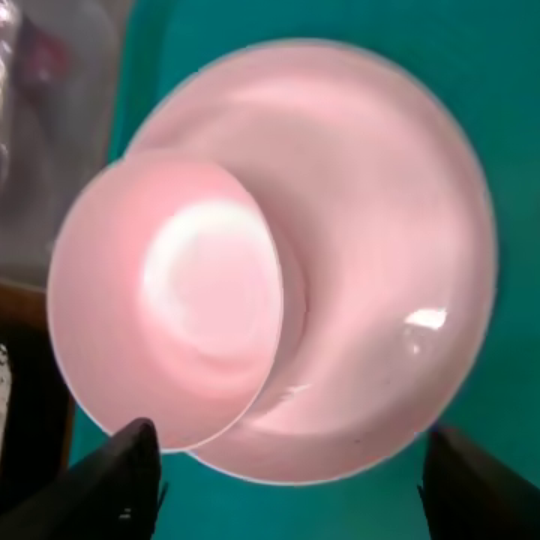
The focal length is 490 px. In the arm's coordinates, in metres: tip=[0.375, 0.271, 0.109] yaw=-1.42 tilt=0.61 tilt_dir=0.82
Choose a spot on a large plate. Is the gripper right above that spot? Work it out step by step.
Large plate: pixel (377, 225)
Going straight down, the gripper lands at: (396, 367)
Gap right in the picture ≈ -0.009 m
Gap up in the picture ≈ 0.056 m
Picture right, in the arm's axes = (cos(yaw), sin(yaw)) = (cos(-1.42), sin(-1.42)) = (0.150, -0.989)
Picture up, in the arm's axes = (-sin(yaw), cos(yaw)) = (0.989, 0.150)
Move = gap right × picture right + gap up × picture up = -0.009 × (0.150, -0.989) + 0.056 × (0.989, 0.150) = (0.054, 0.017) m
Target = tip + move = (0.375, 0.271) + (0.054, 0.017) = (0.429, 0.288) m
Distance to move = √(0.054² + 0.017²) = 0.057 m
Lined up (within 0.02 m)? 0.057 ≥ 0.02, so no
